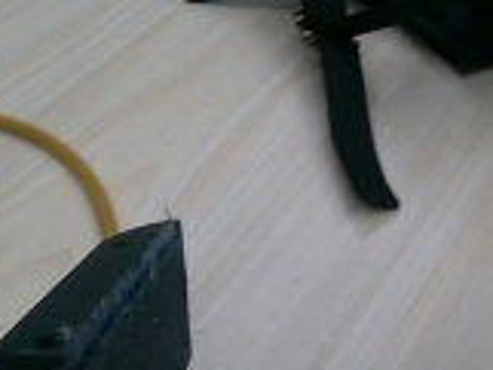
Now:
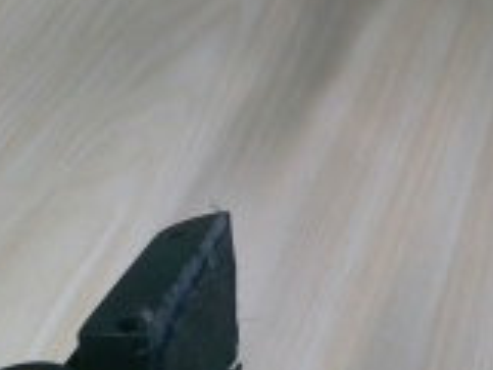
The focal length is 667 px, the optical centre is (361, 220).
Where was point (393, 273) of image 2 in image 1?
out of view
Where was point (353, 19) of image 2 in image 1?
out of view
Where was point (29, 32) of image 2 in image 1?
out of view
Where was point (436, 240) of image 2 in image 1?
out of view
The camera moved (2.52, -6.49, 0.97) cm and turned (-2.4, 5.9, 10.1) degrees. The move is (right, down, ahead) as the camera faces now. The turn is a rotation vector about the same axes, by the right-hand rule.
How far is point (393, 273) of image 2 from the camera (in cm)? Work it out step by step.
In image 1: out of view, so can't triangulate
Depth by eye ≈ 23.6 cm
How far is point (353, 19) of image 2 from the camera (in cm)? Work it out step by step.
In image 1: out of view, so can't triangulate
Depth by eye ≈ 31.5 cm
